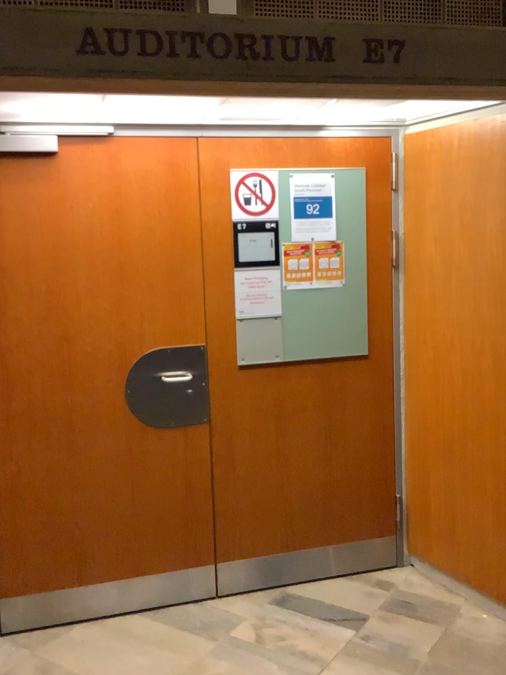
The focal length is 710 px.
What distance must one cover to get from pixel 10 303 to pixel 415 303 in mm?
1778

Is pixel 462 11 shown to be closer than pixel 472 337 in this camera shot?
Yes

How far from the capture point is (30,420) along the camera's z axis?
117 inches

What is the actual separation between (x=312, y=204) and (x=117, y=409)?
49.0 inches

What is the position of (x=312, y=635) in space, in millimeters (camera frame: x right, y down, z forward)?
(241, 1199, 2904)

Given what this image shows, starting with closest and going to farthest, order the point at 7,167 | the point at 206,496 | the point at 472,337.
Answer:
the point at 7,167
the point at 472,337
the point at 206,496

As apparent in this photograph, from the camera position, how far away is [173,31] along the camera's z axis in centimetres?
202

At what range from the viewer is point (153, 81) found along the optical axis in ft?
6.82

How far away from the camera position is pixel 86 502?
3073 millimetres

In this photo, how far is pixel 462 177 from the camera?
9.61ft

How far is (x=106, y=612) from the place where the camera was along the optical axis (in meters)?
3.13

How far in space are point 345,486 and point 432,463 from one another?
0.42 meters

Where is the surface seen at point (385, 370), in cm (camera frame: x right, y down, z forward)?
(63, 16, 338)

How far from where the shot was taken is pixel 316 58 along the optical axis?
2.15 metres

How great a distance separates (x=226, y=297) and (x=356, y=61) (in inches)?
48.5

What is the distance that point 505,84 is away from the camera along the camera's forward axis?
2.33 m

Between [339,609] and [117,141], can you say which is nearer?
[117,141]

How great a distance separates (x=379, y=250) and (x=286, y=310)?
0.53 metres

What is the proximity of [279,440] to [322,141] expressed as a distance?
136 cm

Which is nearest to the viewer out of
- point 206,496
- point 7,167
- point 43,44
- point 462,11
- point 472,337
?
point 43,44

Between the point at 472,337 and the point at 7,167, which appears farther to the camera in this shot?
the point at 472,337

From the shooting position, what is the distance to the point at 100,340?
9.82 feet

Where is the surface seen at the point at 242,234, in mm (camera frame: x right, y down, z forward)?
(-43, -451, 3088)
